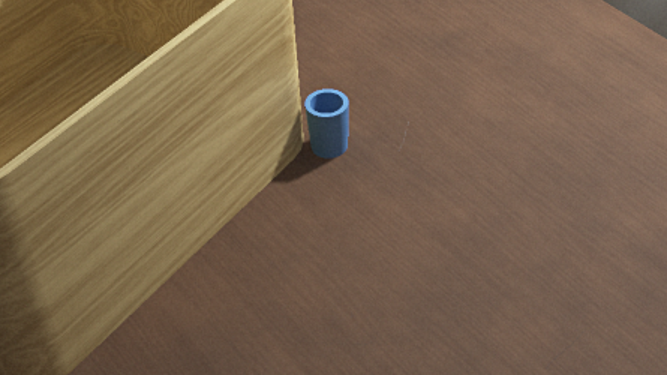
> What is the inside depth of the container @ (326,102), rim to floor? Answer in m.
0.047 m
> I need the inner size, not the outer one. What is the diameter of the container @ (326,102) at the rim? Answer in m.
0.029 m
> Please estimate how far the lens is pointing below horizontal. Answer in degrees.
44 deg
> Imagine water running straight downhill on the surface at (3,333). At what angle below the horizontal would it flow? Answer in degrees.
90 deg
